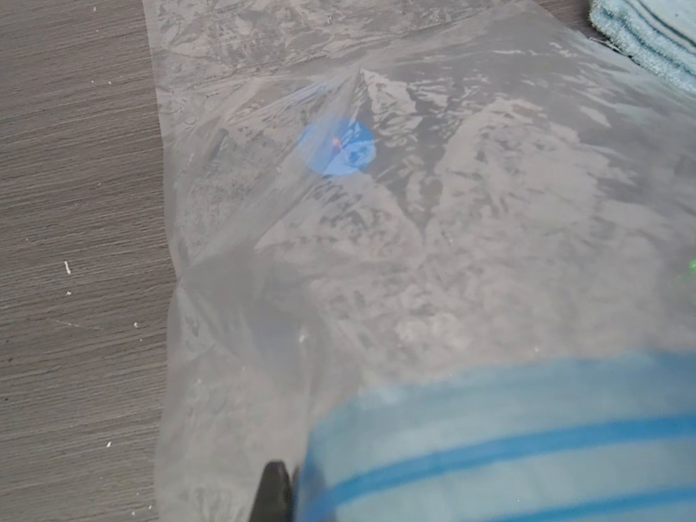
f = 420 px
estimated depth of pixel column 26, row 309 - 27.2 centimetres
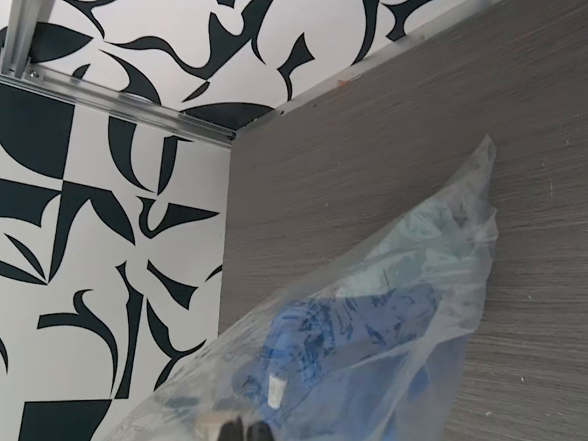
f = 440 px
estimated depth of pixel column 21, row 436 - 64.1 centimetres
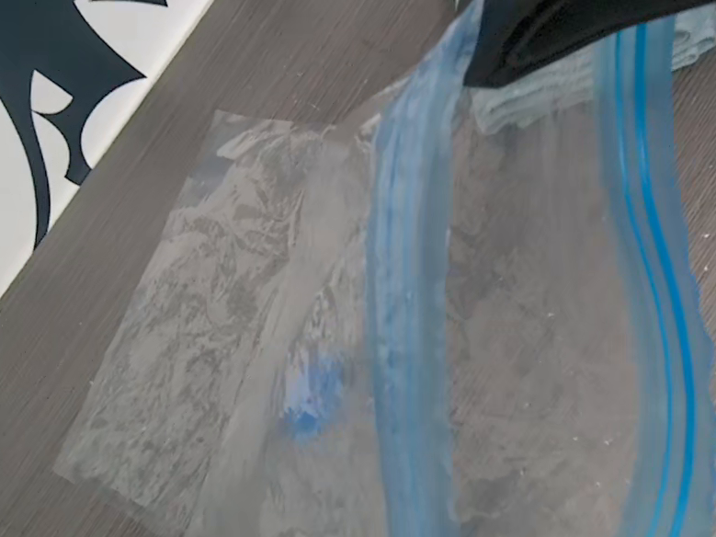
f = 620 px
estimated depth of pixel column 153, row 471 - 46.3 centimetres
